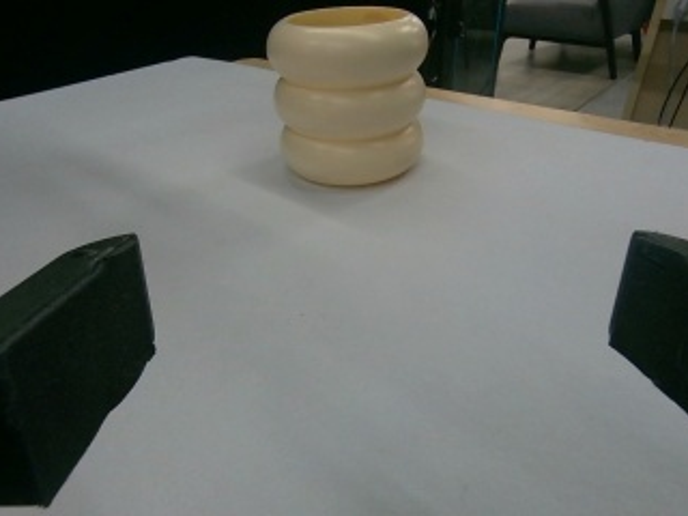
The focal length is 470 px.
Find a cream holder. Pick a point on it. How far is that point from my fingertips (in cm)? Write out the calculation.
Where the fingertips would meet: at (384, 285), depth ≈ 11.2 cm
Cream holder: at (347, 52), depth ≈ 26.4 cm
Ahead = object depth - fingertip depth = 26.4 - 11.2 = 15.2 cm
Right of the fingertips ≈ -0.9 cm
Down from the fingertips ≈ -12.3 cm
Straight-line distance = √(ahead² + right² + down²) = √(15.2² + (-0.9)² + (-12.3)²) = 19.6 cm
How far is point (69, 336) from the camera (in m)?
0.066
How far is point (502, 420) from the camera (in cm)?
16.5
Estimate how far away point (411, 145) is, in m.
0.315
